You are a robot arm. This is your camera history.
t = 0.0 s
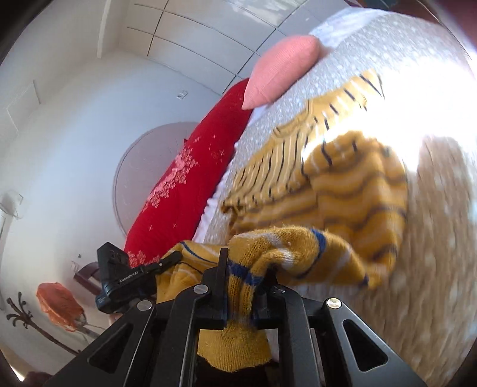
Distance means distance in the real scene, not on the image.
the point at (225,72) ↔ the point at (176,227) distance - 2.17 metres
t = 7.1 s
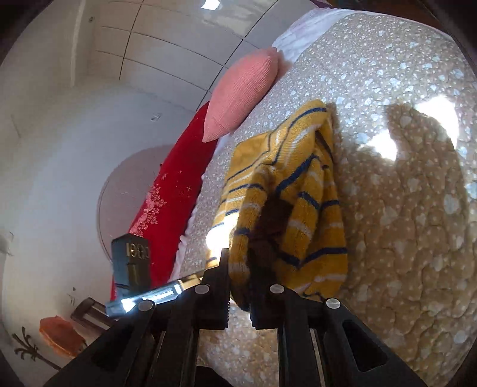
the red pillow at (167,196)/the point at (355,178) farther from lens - The red pillow at (167,196)
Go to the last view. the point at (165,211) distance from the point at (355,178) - 0.70 metres
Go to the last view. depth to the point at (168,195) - 0.74 metres
